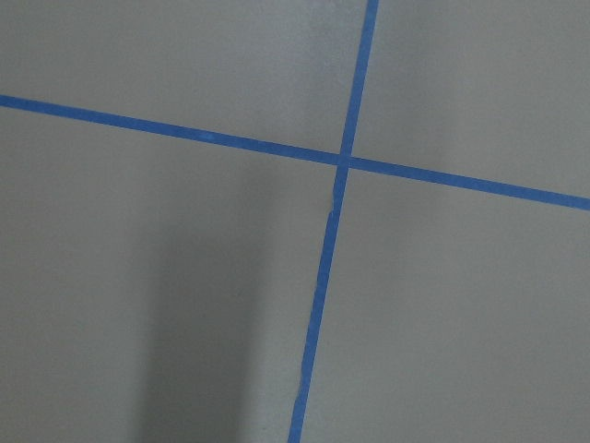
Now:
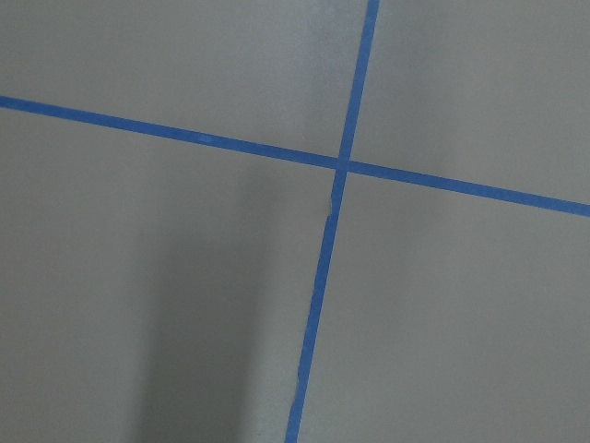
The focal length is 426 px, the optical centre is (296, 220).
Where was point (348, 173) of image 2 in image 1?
[350, 170]
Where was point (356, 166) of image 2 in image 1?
[357, 162]
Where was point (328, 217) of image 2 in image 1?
[330, 213]
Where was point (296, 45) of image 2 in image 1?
[296, 41]
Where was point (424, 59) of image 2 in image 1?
[424, 54]
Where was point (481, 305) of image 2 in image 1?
[482, 300]
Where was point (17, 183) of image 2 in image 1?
[18, 182]
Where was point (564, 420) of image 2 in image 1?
[565, 411]
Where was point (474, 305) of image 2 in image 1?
[475, 299]
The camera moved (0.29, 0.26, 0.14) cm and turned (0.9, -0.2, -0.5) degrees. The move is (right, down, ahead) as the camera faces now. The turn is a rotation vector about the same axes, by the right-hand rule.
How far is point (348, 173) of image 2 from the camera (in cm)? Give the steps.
Match in image 1: (350, 170)
Lens distortion: small
Corrected for the turn = (350, 170) rotated by (-0.9, 0.2, 0.5) degrees = (352, 177)
Shift in x = 352 - 348 = 4 px, too small to triangulate
Depth by eye ≈ 36.8 cm
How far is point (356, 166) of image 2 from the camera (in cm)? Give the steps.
Match in image 1: (357, 162)
Lens distortion: small
Corrected for the turn = (357, 162) rotated by (-0.9, 0.2, 0.5) degrees = (359, 169)
Shift in x = 359 - 356 = 3 px, too small to triangulate
Depth by eye ≈ 36.8 cm
